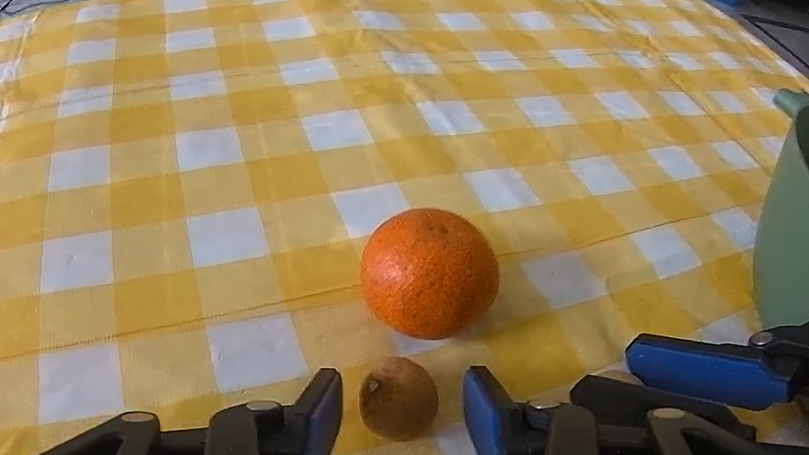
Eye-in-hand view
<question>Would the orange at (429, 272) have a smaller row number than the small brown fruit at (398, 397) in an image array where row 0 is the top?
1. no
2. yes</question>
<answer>2. yes</answer>
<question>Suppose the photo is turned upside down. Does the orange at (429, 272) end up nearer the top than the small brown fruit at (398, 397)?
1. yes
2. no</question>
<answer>2. no</answer>
